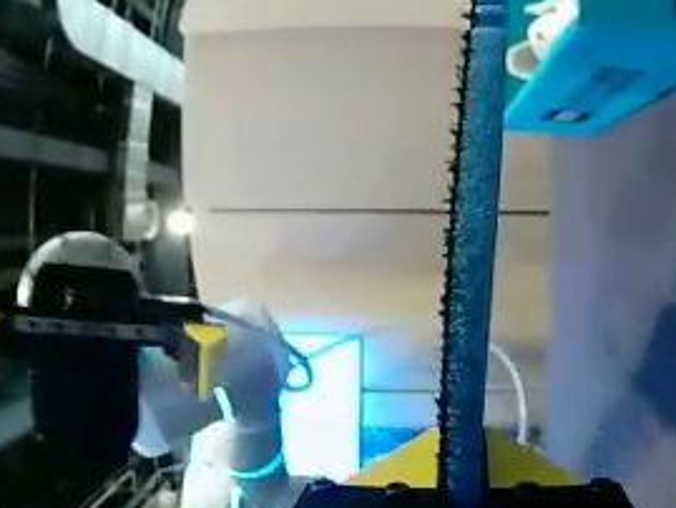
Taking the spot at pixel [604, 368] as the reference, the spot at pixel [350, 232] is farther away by 1.4 m.
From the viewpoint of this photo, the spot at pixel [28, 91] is 5.2 m away.
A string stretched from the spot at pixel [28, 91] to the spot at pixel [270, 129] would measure 5.0 m.
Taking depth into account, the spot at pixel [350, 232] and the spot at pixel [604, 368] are 1.4 m apart.
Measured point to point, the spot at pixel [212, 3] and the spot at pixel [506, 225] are 1.4 m apart.
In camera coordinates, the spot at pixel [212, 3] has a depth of 1.8 m.
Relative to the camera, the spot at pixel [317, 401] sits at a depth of 1.9 m.
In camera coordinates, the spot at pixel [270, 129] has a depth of 1.9 m.
